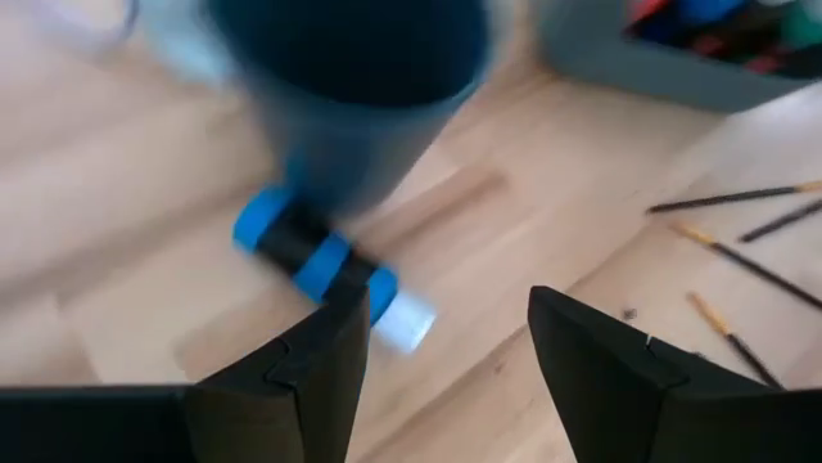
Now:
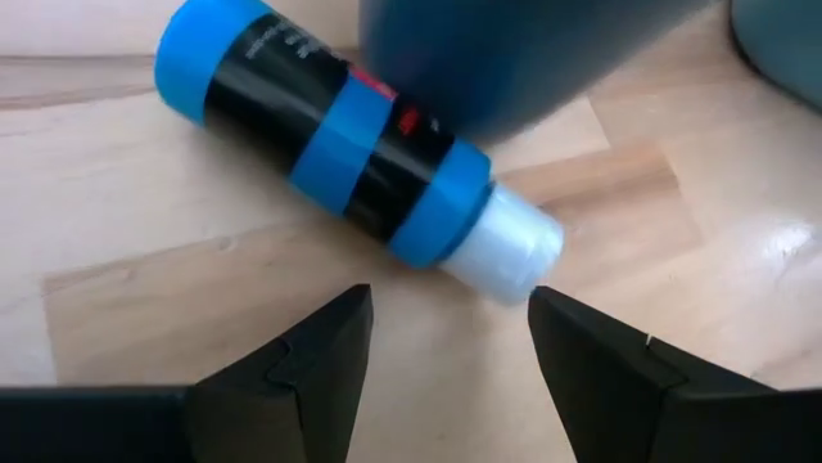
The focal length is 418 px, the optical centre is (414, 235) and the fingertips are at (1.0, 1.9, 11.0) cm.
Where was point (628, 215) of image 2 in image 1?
[477, 211]
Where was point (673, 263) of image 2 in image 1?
[510, 233]
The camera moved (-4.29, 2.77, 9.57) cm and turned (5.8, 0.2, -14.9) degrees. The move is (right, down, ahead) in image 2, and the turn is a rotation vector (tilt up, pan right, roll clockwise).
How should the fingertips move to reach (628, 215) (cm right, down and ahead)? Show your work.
Match in image 1: (477, 211)
Lens distortion: small
Without the rotation = (477, 211) rotated by (-5.8, -0.2, 14.9) degrees = (474, 270)
Disparity in x = 474 - 628 = -154 px
Pixels from centre = 474 - 414 = 60 px
Depth = (focal length * move right - pixels from centre * move ahead) / disparity = (418 * (-4.29) - 60 * 9.57) / (-154) = (-1793.22 - 574.2) / (-154) = -2367.42 / (-154) = 15.4 cm
Right of the camera = (x - centre x) * depth / focal length = (628 - 414) * 15.4 / 418 = 7.9 cm
Down from the camera = (y - centre y) * depth / focal length = (215 - 235) * 15.4 / 418 = -0.7 cm
Offset = (right, down, depth) - fingertips = (7.9, -0.7, 15.4) - (1.0, 1.9, 11.0) = (6.9, -2.6, 4.4) cm
Between the fingers? no
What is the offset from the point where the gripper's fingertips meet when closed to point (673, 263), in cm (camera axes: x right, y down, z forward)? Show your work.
Match in image 1: (510, 233)
Lens distortion: small
Without the rotation = (510, 233) rotated by (-5.8, -0.2, 14.9) degrees = (501, 300)
Disparity in x = 501 - 673 = -172 px
Pixels from centre = 501 - 414 = 87 px
Depth = (focal length * move right - pixels from centre * move ahead) / disparity = (418 * (-4.29) - 87 * 9.57) / (-172) = (-1793.22 - 832.59) / (-172) = -2625.81 / (-172) = 15.3 cm
Right of the camera = (x - centre x) * depth / focal length = (673 - 414) * 15.3 / 418 = 9.5 cm
Down from the camera = (y - centre y) * depth / focal length = (263 - 235) * 15.3 / 418 = 1.0 cm
Offset = (right, down, depth) - fingertips = (9.5, 1.0, 15.3) - (1.0, 1.9, 11.0) = (8.5, -0.9, 4.3) cm
Between the fingers? no
